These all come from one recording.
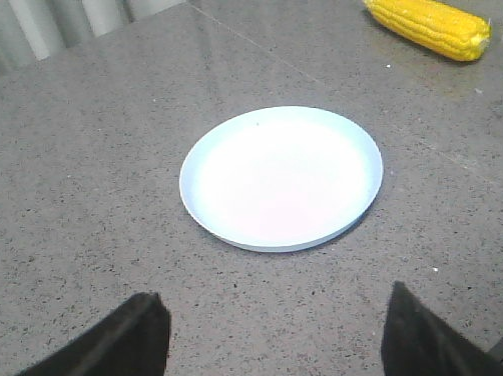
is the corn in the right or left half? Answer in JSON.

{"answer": "right"}

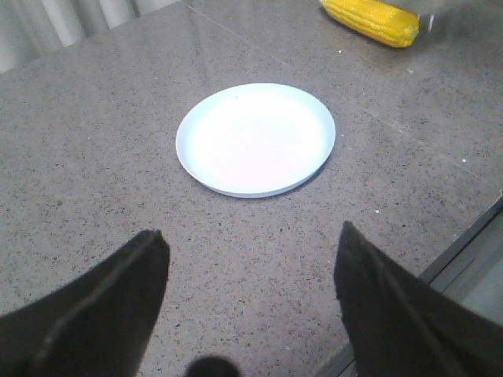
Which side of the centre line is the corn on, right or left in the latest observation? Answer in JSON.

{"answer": "right"}

